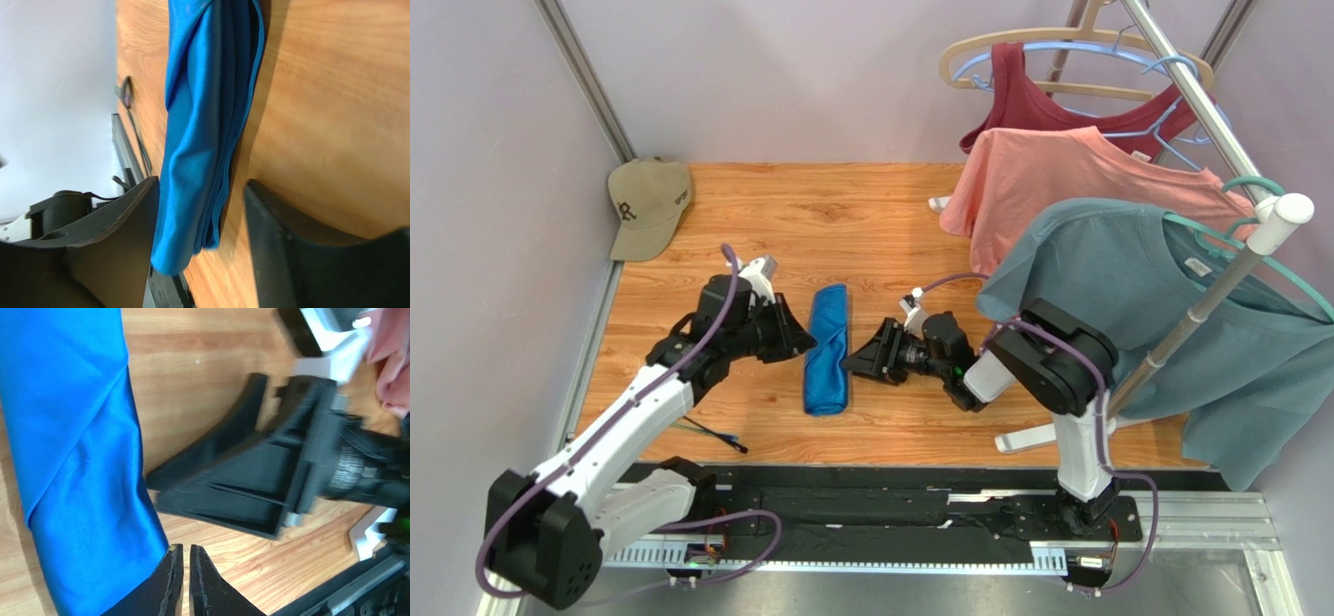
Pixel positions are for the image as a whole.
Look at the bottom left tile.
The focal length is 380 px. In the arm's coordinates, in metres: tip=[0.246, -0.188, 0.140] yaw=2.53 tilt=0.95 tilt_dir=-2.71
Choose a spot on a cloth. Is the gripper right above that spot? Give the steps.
Cloth: at (72, 451)
Where the gripper would land: (84, 522)
Error right in the picture ~ -0.007 m
Error up in the picture ~ 0.045 m
Picture right, in the arm's axes = (cos(yaw), sin(yaw)) = (cos(2.53), sin(2.53)) = (-0.819, 0.574)
Picture up, in the arm's axes = (-sin(yaw), cos(yaw)) = (-0.574, -0.819)
Move = error right * picture right + error up * picture up = -0.007 * (-0.819, 0.574) + 0.045 * (-0.574, -0.819) = (-0.020, -0.041) m
Target = tip + move = (0.246, -0.188) + (-0.020, -0.041) = (0.226, -0.229) m
Distance to move = sqrt((-0.020)**2 + (-0.041)**2) = 0.046 m
Lined up (within 0.02 m)? 0.046 >= 0.02, so no
